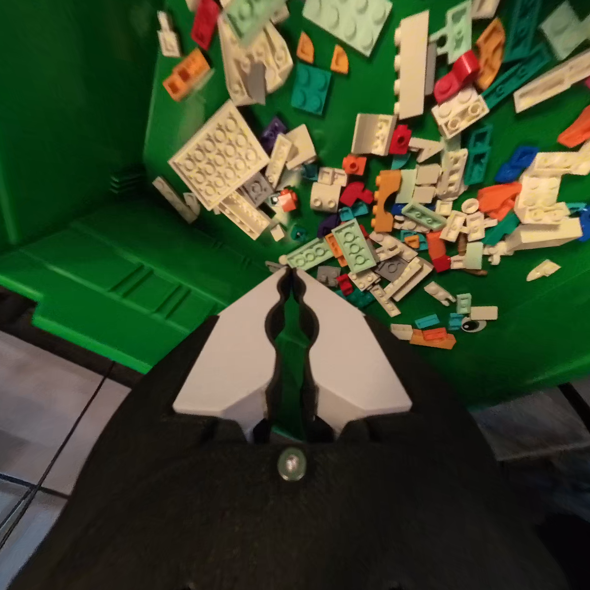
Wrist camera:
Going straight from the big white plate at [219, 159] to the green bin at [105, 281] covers 88 mm.
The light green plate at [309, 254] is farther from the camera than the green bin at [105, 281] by 45 mm.
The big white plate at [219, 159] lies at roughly 136 mm from the camera.
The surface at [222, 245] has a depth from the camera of 183 mm.
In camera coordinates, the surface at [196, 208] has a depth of 167 mm.
